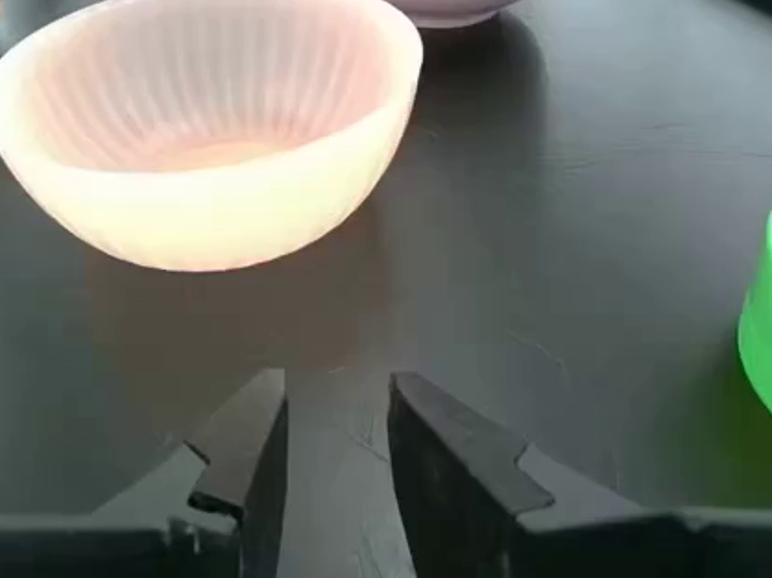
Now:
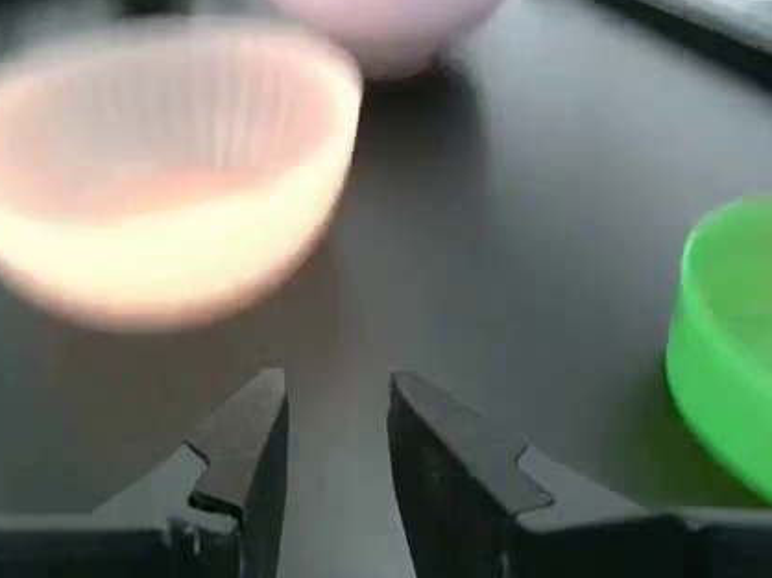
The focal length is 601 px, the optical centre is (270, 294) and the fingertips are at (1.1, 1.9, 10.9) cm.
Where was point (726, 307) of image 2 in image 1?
out of view
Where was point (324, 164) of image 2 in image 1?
[380, 124]
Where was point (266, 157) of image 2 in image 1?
[320, 116]
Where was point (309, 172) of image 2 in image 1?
[364, 132]
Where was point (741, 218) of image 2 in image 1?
out of view
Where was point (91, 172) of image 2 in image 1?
[146, 124]
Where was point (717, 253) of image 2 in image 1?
out of view
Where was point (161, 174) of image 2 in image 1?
[216, 129]
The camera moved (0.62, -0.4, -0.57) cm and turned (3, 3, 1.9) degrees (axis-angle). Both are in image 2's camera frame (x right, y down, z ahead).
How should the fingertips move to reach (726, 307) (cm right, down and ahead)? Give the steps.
In image 1: out of view, so can't triangulate
Depth ≈ 21.6 cm
Right of the camera ≈ 16.6 cm
Down from the camera ≈ 0.5 cm
From the fingertips = (right, down, depth) - fingertips = (16.6, 0.5, 21.6) - (1.1, 1.9, 10.9) = (15.5, -1.4, 10.7) cm
Would the fingertips close on that exact spot? no
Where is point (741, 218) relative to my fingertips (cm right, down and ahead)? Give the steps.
In image 1: out of view, so can't triangulate
Depth ≈ 20.7 cm
Right of the camera ≈ 16.5 cm
Down from the camera ≈ -2.6 cm
From the fingertips = (right, down, depth) - fingertips = (16.5, -2.6, 20.7) - (1.1, 1.9, 10.9) = (15.4, -4.5, 9.8) cm
Would the fingertips close on that exact spot? no
